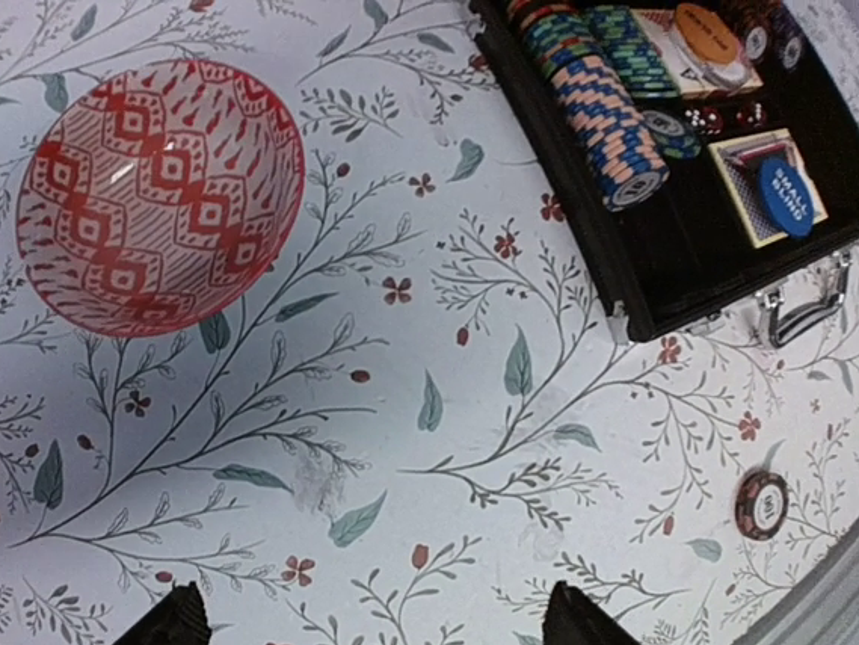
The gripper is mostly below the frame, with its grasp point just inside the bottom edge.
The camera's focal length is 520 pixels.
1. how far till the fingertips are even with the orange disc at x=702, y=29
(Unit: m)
0.230 m.
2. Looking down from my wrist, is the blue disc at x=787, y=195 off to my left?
No.
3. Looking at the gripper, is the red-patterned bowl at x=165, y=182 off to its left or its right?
Left.
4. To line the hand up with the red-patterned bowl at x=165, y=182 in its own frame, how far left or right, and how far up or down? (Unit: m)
Left 0.098 m / up 0.067 m.
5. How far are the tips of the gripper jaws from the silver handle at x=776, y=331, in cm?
27.4 cm.
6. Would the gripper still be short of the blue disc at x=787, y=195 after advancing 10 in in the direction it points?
No.
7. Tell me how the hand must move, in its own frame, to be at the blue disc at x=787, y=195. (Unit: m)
Right 0.232 m / up 0.075 m / forward 0.173 m.
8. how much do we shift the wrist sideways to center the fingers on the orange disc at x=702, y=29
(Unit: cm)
Right 20.1 cm.
